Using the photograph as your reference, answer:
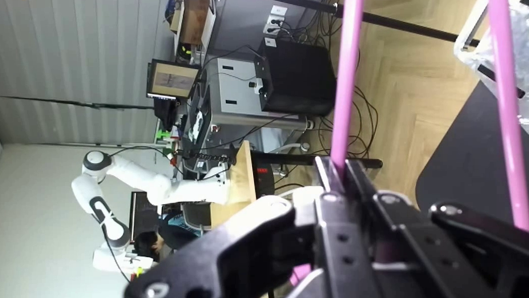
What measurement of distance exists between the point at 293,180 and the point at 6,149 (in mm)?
3652

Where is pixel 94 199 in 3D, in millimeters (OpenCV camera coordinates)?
(-768, 226, 1693)

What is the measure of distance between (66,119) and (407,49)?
3832 millimetres

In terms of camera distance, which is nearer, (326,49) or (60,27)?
(326,49)

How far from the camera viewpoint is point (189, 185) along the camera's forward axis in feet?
6.460

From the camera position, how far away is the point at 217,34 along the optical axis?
9.519 feet

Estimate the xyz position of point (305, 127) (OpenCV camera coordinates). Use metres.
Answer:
(0.305, -0.158, 2.708)

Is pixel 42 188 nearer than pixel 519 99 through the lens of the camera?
No

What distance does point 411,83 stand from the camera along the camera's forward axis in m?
1.830

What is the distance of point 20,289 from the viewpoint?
3.856 metres

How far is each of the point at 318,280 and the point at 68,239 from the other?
4747 millimetres

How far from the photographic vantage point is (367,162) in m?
2.022

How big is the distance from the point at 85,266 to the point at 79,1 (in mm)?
2743

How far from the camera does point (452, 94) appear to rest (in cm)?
158.2

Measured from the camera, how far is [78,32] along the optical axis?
326.9 centimetres

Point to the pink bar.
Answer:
(349, 60)

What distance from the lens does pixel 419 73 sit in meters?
1.788

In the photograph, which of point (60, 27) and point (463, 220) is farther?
point (60, 27)
